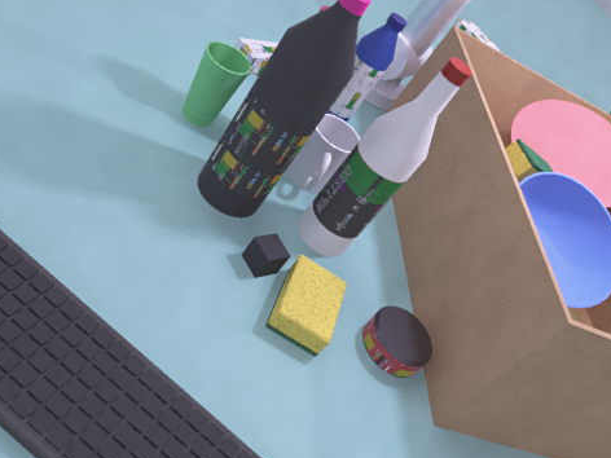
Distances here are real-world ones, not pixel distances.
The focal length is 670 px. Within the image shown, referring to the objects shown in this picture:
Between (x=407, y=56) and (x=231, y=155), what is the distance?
0.506 meters

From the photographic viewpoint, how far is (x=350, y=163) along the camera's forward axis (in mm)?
818

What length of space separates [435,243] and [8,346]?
0.549 metres

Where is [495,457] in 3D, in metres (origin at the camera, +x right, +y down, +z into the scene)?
(0.227, 0.273, 0.809)

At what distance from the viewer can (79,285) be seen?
66.7 centimetres

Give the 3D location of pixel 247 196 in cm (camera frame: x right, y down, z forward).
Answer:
(-7.0, -4.1, 82.2)

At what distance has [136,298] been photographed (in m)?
0.692

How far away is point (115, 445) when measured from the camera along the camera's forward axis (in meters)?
0.566

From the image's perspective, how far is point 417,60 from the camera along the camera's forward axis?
119.7 centimetres

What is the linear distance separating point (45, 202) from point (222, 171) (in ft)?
0.660

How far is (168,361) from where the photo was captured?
66.4cm

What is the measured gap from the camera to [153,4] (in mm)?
1076

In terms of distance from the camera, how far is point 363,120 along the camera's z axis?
1.186 meters

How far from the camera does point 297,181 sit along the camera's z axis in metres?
0.955

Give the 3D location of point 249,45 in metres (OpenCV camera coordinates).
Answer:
(-0.090, -0.293, 1.068)
